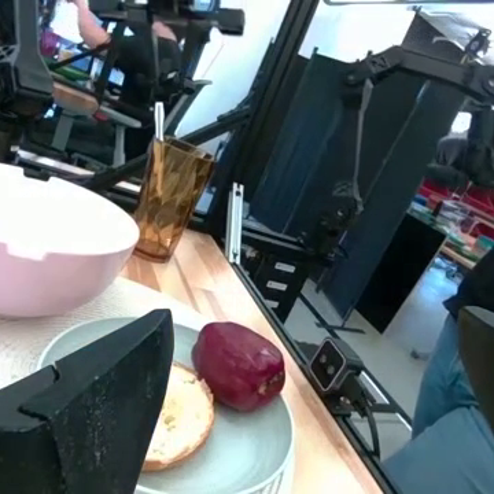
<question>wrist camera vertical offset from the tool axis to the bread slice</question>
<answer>About 6 inches down.</answer>
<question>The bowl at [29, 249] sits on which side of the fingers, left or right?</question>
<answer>For the bowl at [29, 249], it's left.</answer>
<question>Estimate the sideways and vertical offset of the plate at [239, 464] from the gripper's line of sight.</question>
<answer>Shift 1 inch left and 8 inches down.</answer>
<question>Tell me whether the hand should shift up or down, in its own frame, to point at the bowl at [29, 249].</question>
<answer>The gripper should go down.</answer>
